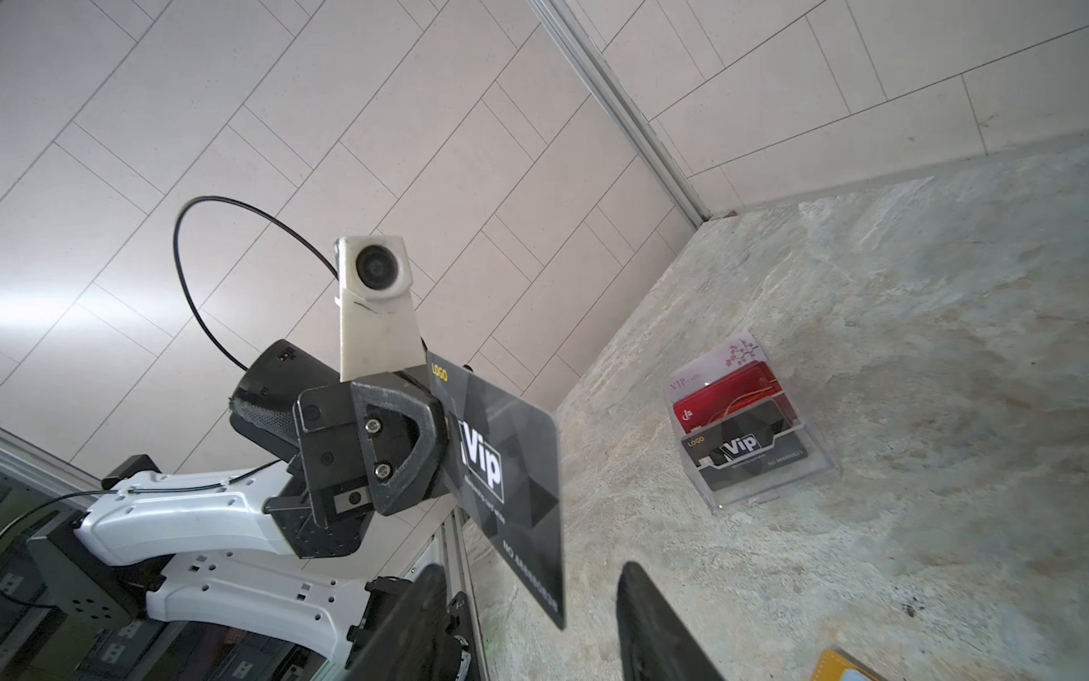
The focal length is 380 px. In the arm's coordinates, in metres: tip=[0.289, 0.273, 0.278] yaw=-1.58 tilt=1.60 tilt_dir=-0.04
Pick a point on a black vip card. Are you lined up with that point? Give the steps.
Black vip card: pixel (501, 464)
Spot straight below the gripper: (539, 600)
Error right in the image ≈ 0.008 m, after correcting for the viewing angle (in raw pixels, the point is left of the landing spot)
Error up in the image ≈ 0.023 m
Image right, in the arm's axes = (cos(yaw), sin(yaw)) = (cos(-1.58), sin(-1.58)) = (-0.009, -1.000)
Image up, in the arm's axes = (-sin(yaw), cos(yaw)) = (1.000, -0.009)
Move = error right * image right + error up * image up = 0.008 * (-0.009, -1.000) + 0.023 * (1.000, -0.009) = (0.023, -0.008) m
Target = tip + move = (0.289, 0.273) + (0.023, -0.008) = (0.312, 0.265) m
Distance to move = sqrt(0.023^2 + (-0.008)^2) = 0.024 m
Lined up (within 0.02 m)? 0.024 >= 0.02, so no
